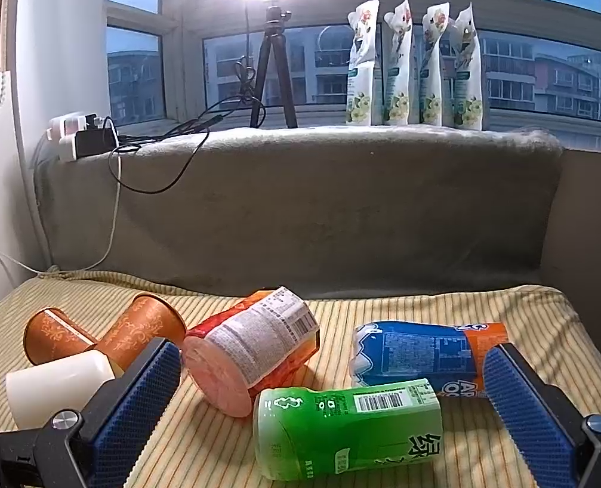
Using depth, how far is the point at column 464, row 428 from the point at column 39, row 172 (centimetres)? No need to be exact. about 70 centimetres
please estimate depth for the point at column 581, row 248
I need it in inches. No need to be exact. about 16 inches
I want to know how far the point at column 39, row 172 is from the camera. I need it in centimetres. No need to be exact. about 52 centimetres
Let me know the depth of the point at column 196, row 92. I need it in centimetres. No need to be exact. about 117 centimetres
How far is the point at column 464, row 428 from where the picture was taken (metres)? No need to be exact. about 0.23 metres
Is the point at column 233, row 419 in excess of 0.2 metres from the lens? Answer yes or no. yes
